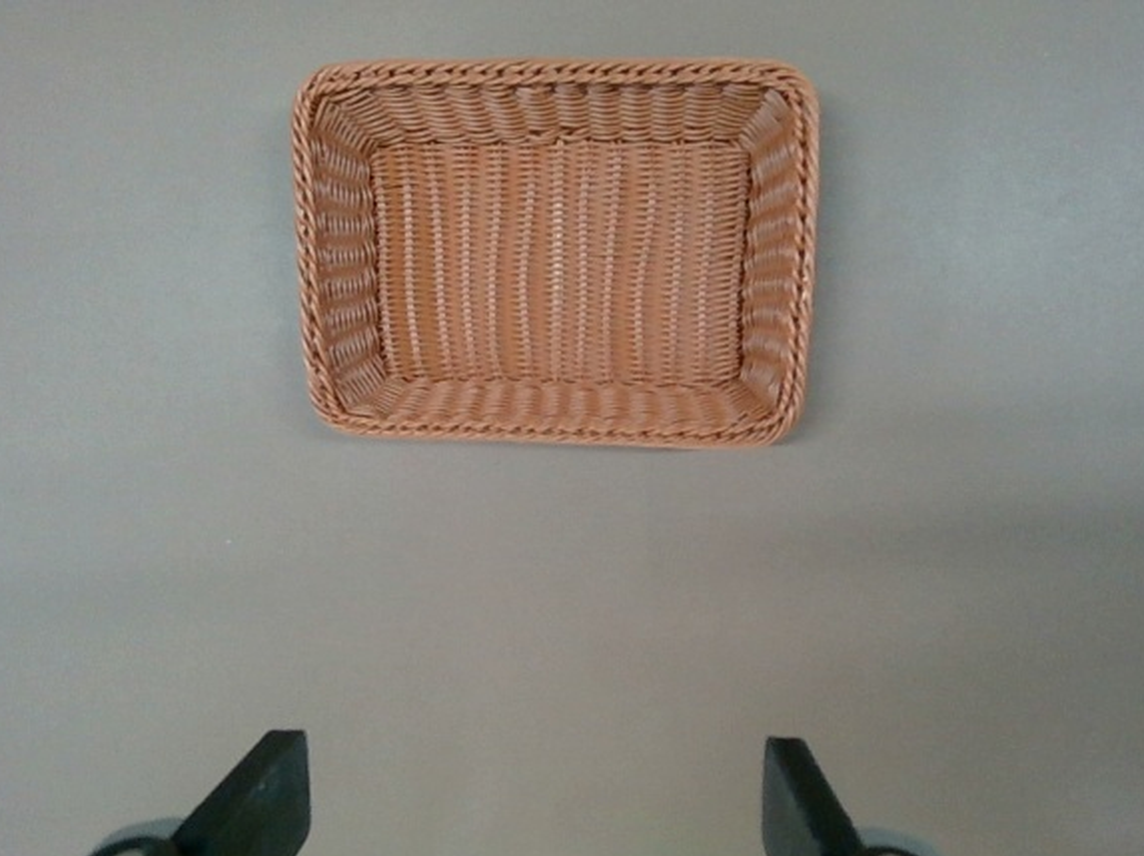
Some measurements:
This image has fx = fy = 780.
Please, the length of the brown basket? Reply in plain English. 34.4 cm.
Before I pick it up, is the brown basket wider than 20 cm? Yes
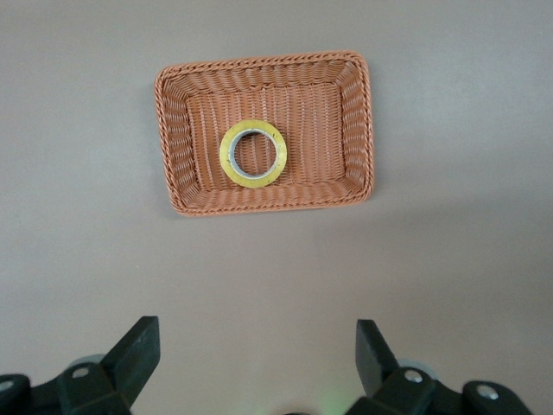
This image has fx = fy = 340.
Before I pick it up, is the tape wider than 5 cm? Yes
